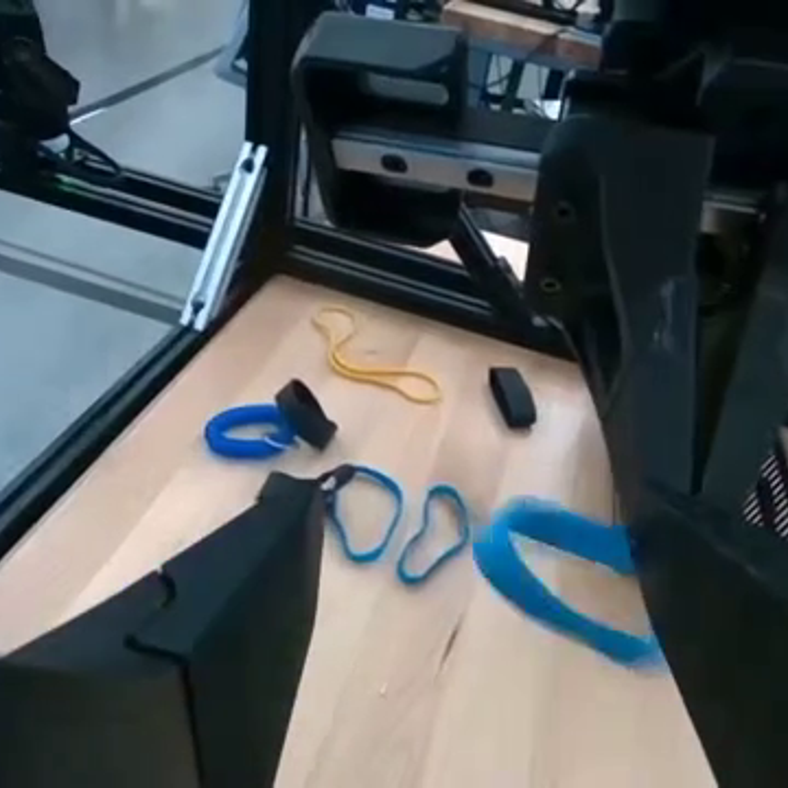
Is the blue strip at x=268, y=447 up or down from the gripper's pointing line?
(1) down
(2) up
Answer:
1
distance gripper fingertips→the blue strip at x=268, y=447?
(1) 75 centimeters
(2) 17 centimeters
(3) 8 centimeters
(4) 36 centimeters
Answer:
4
